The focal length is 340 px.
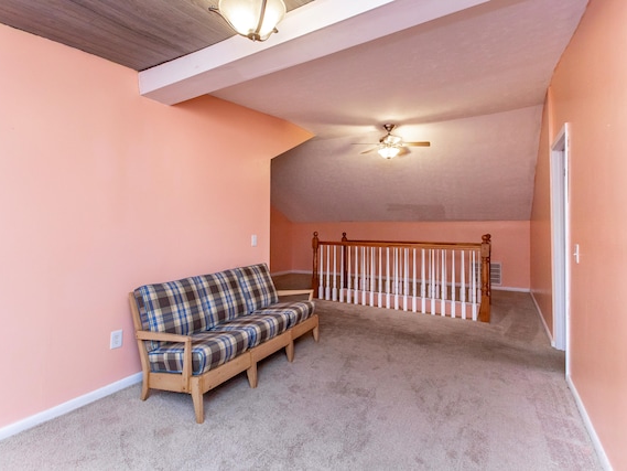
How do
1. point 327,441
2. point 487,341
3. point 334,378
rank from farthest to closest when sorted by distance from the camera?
point 487,341 → point 334,378 → point 327,441

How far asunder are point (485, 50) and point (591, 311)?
1.86 m

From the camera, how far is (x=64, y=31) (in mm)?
1982

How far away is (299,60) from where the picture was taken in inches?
84.1

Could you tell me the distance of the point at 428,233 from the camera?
7079 mm

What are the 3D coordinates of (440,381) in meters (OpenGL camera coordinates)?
(0.97, -1.12, -2.61)

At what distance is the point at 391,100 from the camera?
11.0 ft

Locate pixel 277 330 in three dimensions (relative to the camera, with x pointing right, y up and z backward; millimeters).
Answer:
(-302, -780, -2764)

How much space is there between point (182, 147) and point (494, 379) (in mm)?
3161

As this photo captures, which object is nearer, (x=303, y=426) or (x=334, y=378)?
(x=303, y=426)

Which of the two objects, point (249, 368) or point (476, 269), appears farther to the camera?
point (476, 269)

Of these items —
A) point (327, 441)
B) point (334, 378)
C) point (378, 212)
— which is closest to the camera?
point (327, 441)

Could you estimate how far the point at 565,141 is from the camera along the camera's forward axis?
261 cm

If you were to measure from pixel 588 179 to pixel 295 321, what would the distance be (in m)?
2.34

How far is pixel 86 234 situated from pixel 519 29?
3.16 meters

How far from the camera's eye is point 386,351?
3.22 metres

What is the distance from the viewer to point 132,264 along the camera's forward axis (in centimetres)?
255

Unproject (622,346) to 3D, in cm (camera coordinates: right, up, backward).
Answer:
(137, -49, -153)

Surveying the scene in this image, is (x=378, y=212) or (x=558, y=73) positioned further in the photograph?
(x=378, y=212)

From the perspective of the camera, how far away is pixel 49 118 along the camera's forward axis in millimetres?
2081

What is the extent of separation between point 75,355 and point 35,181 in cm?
116

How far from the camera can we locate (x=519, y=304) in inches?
204

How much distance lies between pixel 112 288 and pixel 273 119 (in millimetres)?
2568
